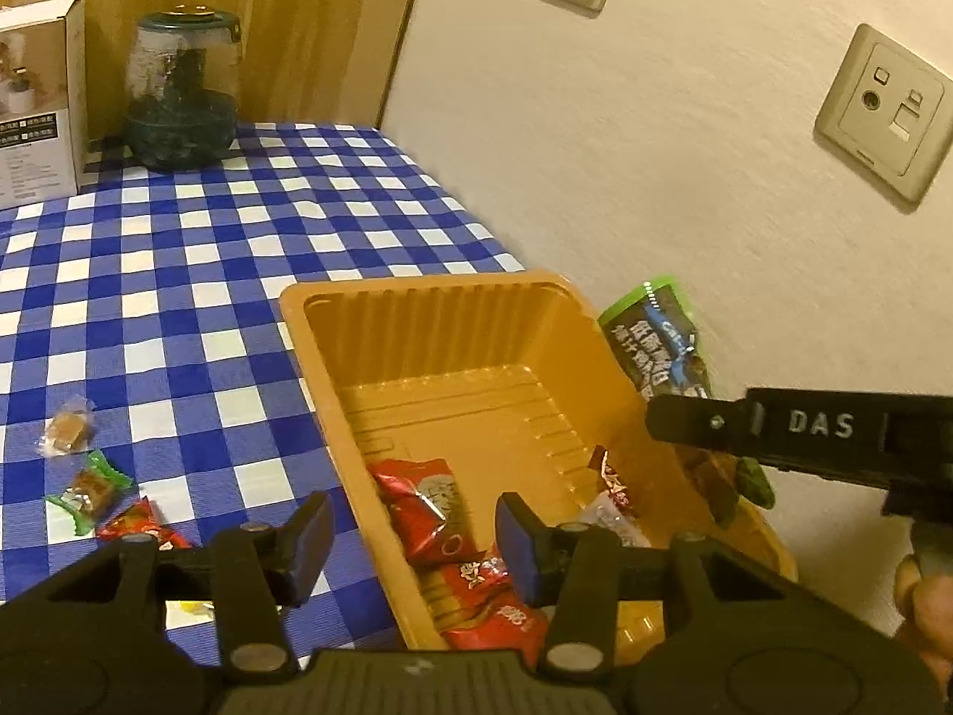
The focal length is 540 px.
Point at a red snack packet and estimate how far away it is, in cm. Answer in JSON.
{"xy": [421, 493], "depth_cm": 26.3}
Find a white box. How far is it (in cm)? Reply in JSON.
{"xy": [11, 69], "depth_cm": 31.2}
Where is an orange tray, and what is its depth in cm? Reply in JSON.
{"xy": [497, 375], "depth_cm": 39.0}
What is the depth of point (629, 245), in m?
0.406
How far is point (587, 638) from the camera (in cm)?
6.3
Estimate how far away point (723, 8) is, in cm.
27.3
